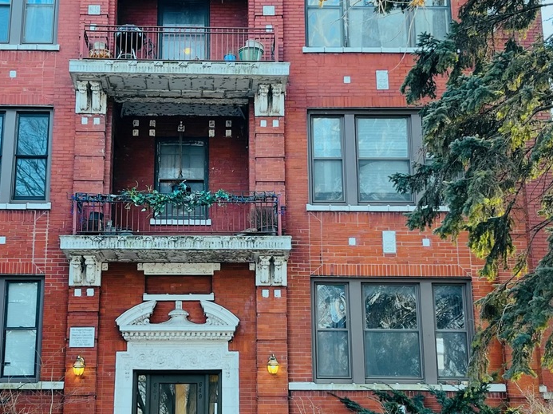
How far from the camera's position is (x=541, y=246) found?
15384 mm

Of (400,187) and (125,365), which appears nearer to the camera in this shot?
(400,187)

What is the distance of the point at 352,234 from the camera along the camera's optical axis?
587 inches

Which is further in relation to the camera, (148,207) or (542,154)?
(148,207)

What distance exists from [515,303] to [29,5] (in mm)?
11175

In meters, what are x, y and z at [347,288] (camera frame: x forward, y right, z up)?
(14.81, 1.30, -1.50)

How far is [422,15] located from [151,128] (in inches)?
233

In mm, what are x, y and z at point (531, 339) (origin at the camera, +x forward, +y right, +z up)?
(9129, 2850, -1490)

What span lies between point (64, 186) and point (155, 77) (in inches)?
104

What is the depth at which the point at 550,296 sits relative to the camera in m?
9.00

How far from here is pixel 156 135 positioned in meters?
16.2

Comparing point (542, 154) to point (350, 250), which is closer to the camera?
point (542, 154)

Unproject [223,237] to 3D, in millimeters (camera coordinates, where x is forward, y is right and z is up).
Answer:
(13797, -930, -526)

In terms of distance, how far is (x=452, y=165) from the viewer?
32.6 ft

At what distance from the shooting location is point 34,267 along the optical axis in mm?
14283

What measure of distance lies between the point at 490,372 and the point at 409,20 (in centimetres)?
701

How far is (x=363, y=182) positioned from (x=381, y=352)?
322 cm

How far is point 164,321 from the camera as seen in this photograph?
14273 mm

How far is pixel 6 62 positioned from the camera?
15353mm

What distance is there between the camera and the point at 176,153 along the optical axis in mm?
16162

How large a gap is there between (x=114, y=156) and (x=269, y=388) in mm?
5570
